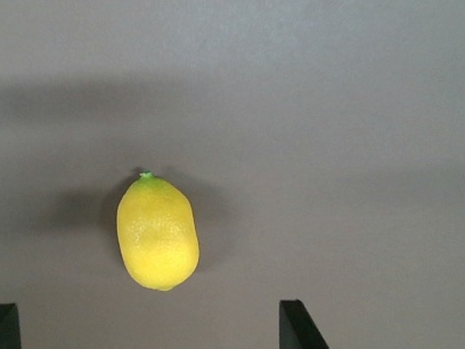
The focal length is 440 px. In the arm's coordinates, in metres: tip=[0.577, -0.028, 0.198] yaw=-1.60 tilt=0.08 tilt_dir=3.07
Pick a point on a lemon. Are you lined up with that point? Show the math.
Lemon: at (155, 219)
Going straight down, the gripper lands at: (164, 170)
Error right in the picture ≈ -0.005 m
Error up in the picture ≈ -0.022 m
Picture right, in the arm's axes = (cos(yaw), sin(yaw)) = (cos(-1.60), sin(-1.60)) = (-0.029, -1.000)
Picture up, in the arm's axes = (-sin(yaw), cos(yaw)) = (1.000, -0.029)
Move = error right × picture right + error up × picture up = -0.005 × (-0.029, -1.000) + (-0.022) × (1.000, -0.029) = (-0.022, 0.006) m
Goal = tip + move = (0.577, -0.028) + (-0.022, 0.006) = (0.555, -0.022) m
Length of the move = √((-0.022)² + 0.006²) = 0.023 m
Lined up (within 0.02 m)? 0.023 ≥ 0.02, so no
